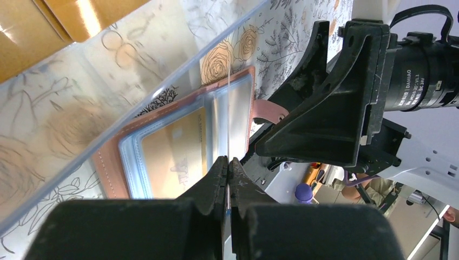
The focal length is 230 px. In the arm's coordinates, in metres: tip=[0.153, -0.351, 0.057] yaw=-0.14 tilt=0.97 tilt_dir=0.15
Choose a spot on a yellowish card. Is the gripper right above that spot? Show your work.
Yellowish card: pixel (172, 154)
Spot straight below the gripper: (179, 137)
Gap right in the image ≈ -0.009 m
Gap up in the image ≈ -0.010 m
Image right, in the arm's axes = (cos(yaw), sin(yaw)) = (cos(-0.14), sin(-0.14)) = (0.990, -0.140)
Image up, in the arm's axes = (-sin(yaw), cos(yaw)) = (0.140, 0.990)
Move = gap right × image right + gap up × image up = -0.009 × (0.990, -0.140) + (-0.010) × (0.140, 0.990) = (-0.010, -0.009) m
Goal = tip + move = (0.153, -0.351) + (-0.010, -0.009) = (0.143, -0.360) m
Length of the move = √((-0.010)² + (-0.009)²) = 0.013 m
Lined up (within 0.02 m)? 0.013 < 0.02, so yes
